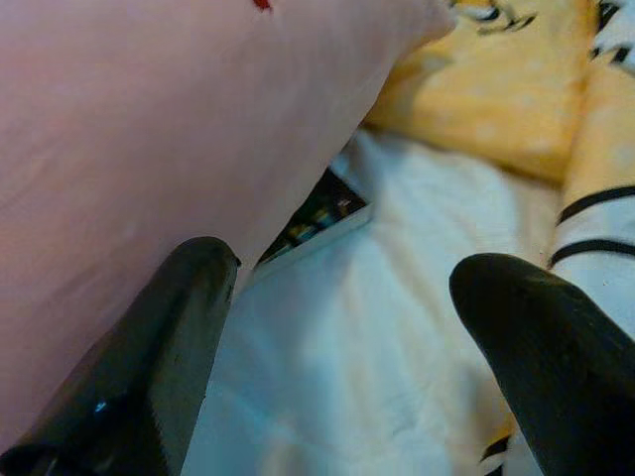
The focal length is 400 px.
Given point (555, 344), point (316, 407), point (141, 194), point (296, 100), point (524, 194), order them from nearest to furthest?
1. point (555, 344)
2. point (141, 194)
3. point (296, 100)
4. point (316, 407)
5. point (524, 194)

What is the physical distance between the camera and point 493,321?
3.45 inches

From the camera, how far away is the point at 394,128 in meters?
0.27

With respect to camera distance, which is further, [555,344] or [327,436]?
[327,436]

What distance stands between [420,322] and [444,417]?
0.04 m

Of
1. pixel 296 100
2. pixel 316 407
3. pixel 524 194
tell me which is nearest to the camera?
pixel 296 100

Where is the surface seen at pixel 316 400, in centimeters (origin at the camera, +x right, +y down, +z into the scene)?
(0.0, 6.8, 17.0)

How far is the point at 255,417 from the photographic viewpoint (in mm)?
168

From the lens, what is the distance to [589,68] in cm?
23.1

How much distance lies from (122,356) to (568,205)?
0.633 ft

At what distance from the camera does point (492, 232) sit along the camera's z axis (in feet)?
0.67

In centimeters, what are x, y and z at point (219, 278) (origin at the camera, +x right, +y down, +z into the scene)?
(-2.1, 0.9, 9.1)

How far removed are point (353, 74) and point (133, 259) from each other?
0.12 m

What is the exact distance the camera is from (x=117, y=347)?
0.204 feet

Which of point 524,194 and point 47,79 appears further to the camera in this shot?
point 524,194

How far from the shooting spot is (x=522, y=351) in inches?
3.05

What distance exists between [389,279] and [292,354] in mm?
60

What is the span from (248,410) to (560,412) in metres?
0.13

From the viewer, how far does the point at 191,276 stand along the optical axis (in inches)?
3.14

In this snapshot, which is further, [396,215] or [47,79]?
[396,215]

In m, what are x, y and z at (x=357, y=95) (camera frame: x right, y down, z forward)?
(0.019, -0.064, 0.186)

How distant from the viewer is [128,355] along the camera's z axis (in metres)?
0.06

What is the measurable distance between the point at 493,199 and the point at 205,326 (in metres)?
0.18
